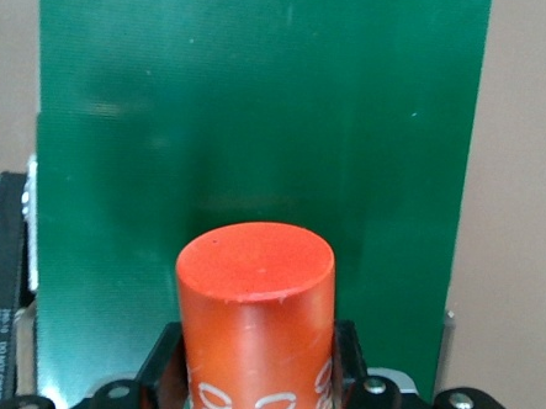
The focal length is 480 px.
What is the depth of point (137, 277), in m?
0.17
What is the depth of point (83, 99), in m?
0.15
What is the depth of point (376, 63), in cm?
16.3
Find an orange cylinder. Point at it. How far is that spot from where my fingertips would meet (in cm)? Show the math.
Where the fingertips would meet: at (261, 347), depth ≈ 16.4 cm
Orange cylinder: at (255, 281), depth ≈ 12.6 cm
Forward = object depth - fingertip depth = 12.6 - 16.4 = -3.8 cm
Right of the fingertips ≈ 0.1 cm
Down from the fingertips ≈ -3.2 cm
Distance = √(forward² + right² + down²) = √((-3.8)² + 0.1² + (-3.2)²) = 5.0 cm
